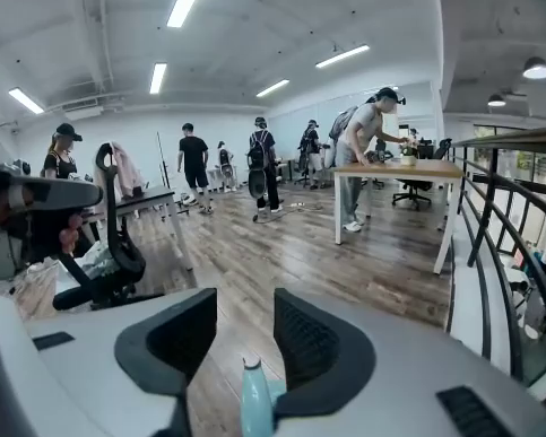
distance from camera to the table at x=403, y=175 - 1.07 m
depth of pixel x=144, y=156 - 3.78 m
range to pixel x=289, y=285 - 1.26 m
